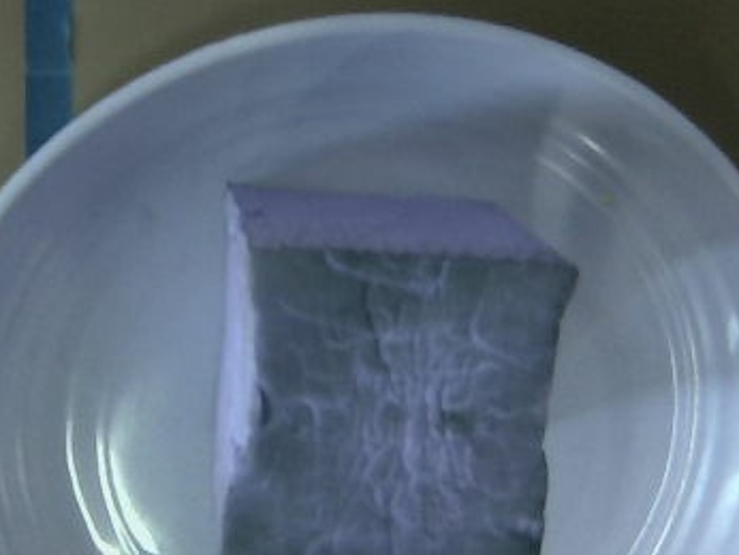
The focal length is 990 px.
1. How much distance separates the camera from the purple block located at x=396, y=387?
about 17.0 cm
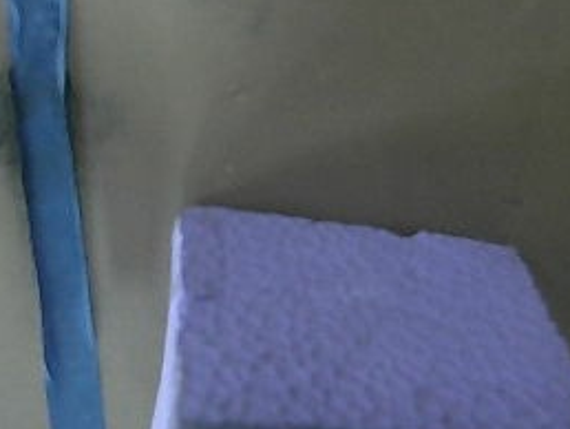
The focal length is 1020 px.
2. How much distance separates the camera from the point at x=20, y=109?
about 16.6 cm
